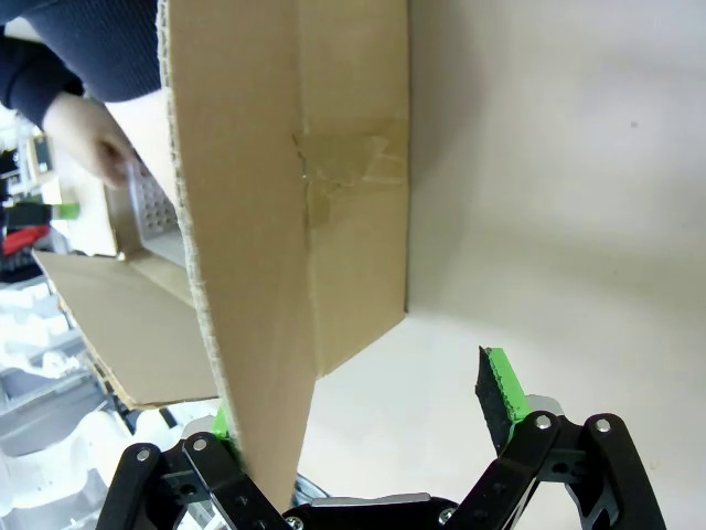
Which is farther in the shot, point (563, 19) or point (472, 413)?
point (472, 413)

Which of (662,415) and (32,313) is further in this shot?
(32,313)

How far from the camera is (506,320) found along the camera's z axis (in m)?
0.261

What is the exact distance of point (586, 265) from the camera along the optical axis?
212 millimetres

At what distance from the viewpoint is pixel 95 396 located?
12.752 ft

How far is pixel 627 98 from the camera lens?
0.166 metres

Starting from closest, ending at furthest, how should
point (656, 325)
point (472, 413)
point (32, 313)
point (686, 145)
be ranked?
point (686, 145), point (656, 325), point (472, 413), point (32, 313)

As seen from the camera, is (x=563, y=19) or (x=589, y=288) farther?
(x=589, y=288)

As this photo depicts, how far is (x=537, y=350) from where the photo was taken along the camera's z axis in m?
0.251

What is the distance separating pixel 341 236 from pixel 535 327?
141 millimetres

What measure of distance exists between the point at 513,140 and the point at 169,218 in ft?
1.364

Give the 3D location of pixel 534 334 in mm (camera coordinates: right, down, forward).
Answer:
(122, 41, 250)

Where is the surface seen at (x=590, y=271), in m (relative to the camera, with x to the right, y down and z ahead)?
(0.142, -0.001, 0.212)

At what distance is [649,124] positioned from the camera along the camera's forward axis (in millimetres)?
162

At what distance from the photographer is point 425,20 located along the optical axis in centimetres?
22.5

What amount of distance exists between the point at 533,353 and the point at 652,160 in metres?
0.149

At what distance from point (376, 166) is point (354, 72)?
0.060 metres

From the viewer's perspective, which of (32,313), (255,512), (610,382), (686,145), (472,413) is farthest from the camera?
(32,313)

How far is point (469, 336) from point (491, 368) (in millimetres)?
165

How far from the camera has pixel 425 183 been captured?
27.0cm

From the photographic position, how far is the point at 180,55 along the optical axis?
0.089 m

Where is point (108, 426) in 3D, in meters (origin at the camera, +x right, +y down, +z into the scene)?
(-0.563, 0.354, 0.763)

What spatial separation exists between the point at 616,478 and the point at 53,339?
280.0cm
